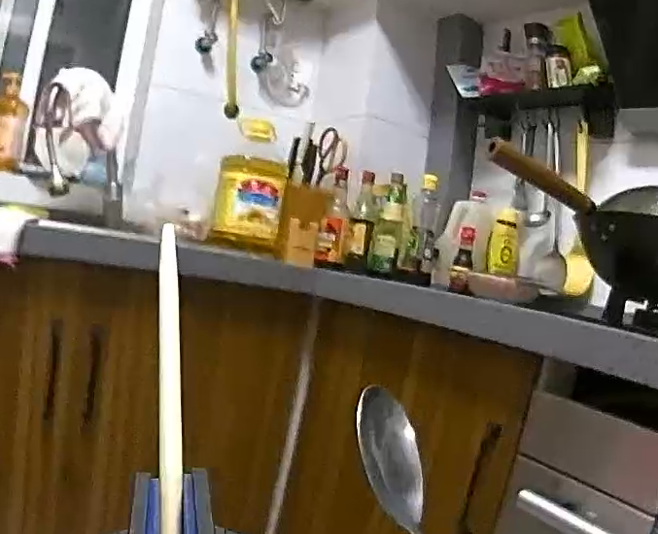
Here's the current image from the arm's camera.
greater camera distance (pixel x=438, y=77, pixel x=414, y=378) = Pixel x=438, y=77.
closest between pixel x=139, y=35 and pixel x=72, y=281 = Pixel x=72, y=281.
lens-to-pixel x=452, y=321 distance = 29.5 in.
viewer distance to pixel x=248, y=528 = 40.6 in.
